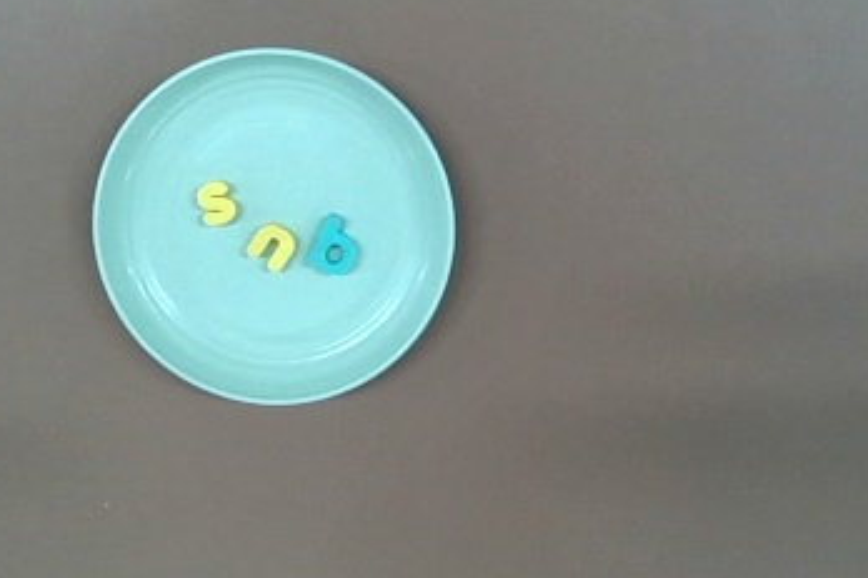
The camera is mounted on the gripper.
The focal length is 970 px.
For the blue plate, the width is 7.8 inches.
